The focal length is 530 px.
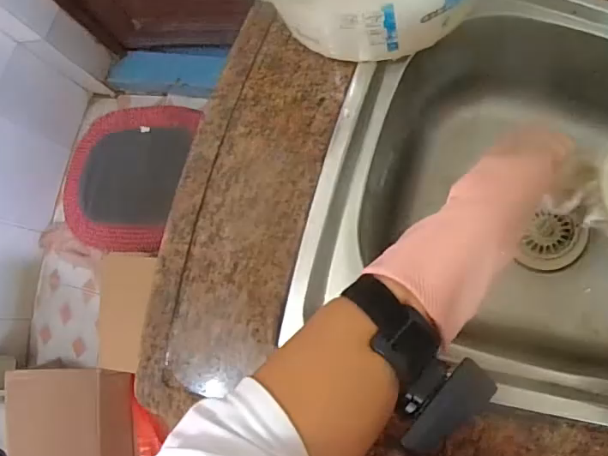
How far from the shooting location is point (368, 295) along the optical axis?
0.306m

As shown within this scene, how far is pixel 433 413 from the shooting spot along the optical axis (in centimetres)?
28.5

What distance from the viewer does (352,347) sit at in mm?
281

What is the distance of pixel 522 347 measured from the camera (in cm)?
54.4

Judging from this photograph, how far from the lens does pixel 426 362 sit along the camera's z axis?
29.1 centimetres

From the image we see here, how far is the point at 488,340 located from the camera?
22.39 inches

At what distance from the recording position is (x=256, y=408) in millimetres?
251

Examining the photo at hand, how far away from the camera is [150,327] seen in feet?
1.490

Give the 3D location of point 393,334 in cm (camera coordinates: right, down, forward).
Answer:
(5.0, 5.9, 28.5)

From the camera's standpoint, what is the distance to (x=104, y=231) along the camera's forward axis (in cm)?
150.1
